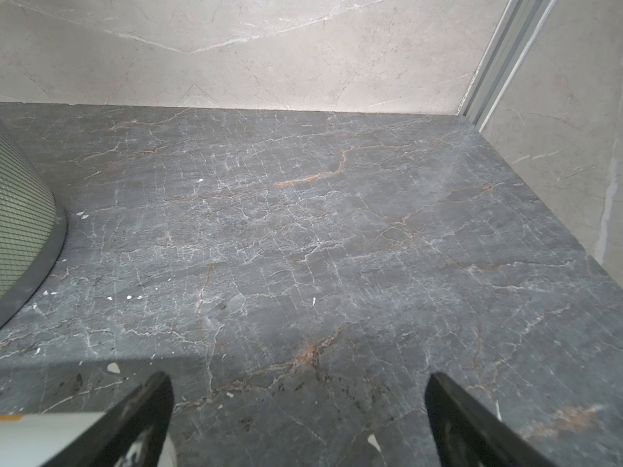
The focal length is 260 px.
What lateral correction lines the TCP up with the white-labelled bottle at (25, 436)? left by 10.0 cm
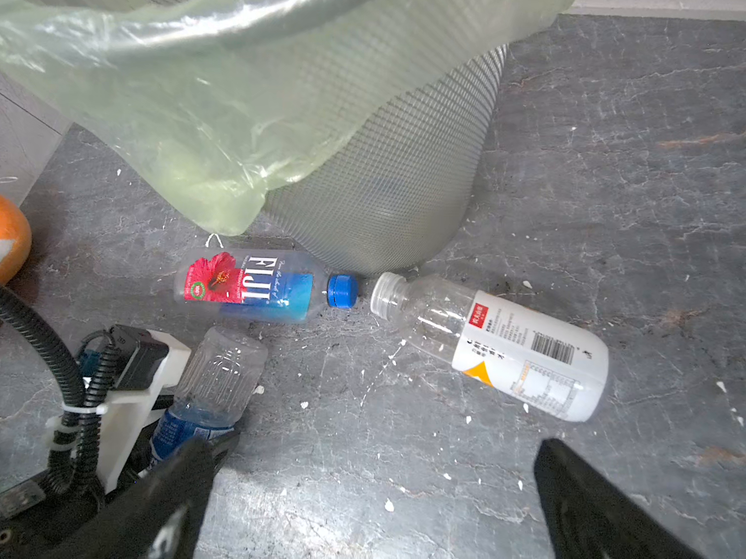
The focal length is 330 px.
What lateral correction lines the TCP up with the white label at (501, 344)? right by 9.0 cm
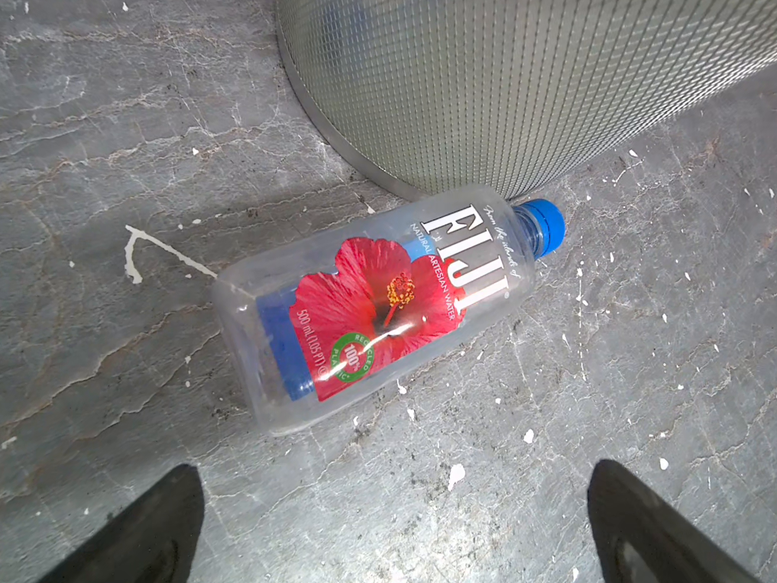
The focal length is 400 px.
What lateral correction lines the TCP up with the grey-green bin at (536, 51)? right by 4.7 cm
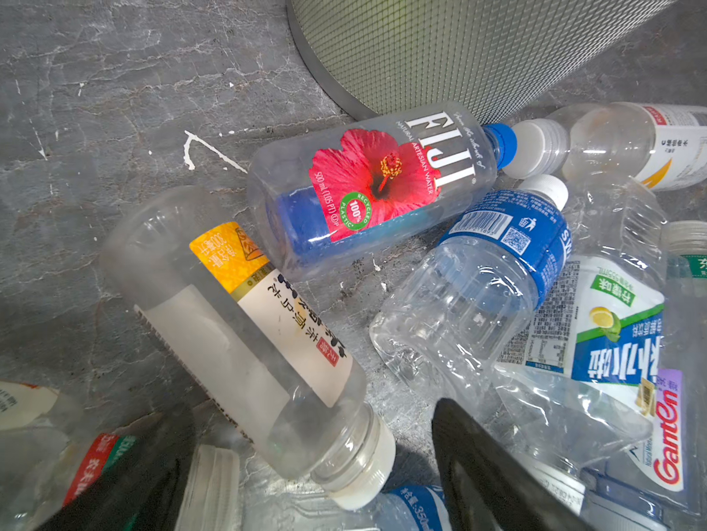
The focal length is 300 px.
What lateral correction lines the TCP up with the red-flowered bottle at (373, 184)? right by 2.7 cm
